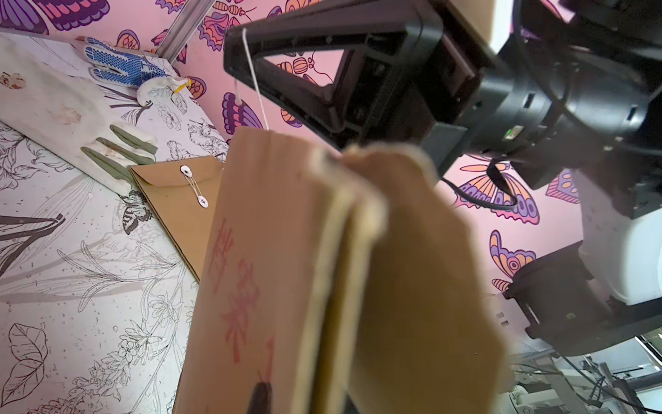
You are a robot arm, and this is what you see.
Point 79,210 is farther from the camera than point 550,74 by 18.3 cm.
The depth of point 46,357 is 25.3 cm.
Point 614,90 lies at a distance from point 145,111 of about 63.2 cm.
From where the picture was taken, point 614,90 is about 18.4 cm away.
